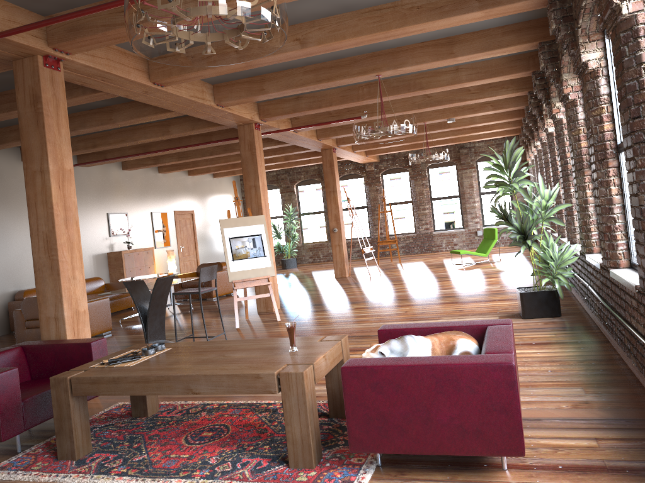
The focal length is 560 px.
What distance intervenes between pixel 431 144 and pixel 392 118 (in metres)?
9.06

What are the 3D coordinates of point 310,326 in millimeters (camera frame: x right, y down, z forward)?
(-155, 1468, 7413)

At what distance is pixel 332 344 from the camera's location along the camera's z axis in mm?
3646

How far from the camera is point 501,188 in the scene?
6.66 m

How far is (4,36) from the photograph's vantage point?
4.22 meters

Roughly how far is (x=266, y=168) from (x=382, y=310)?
9.69 meters

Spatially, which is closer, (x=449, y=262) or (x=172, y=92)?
(x=172, y=92)

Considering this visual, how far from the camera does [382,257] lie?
58.6 ft

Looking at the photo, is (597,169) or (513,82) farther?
(513,82)

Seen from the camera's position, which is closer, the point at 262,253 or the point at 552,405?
the point at 552,405

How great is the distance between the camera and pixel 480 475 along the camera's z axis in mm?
2802

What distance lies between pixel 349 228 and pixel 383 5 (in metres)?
13.2

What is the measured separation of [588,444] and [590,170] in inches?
151

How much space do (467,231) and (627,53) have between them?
13.9m

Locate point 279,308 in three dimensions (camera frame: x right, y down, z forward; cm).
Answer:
(-71, 154, 927)

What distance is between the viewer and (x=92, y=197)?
12264 millimetres

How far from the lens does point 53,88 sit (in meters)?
5.00

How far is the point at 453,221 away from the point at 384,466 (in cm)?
1480

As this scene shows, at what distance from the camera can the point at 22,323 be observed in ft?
26.8

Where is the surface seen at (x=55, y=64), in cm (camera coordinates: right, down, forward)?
(-241, -137, 505)

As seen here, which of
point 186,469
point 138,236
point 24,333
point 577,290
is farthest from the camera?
point 138,236

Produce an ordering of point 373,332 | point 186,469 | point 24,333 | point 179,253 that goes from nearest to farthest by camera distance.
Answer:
point 186,469, point 373,332, point 24,333, point 179,253

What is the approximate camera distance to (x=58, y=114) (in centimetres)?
503
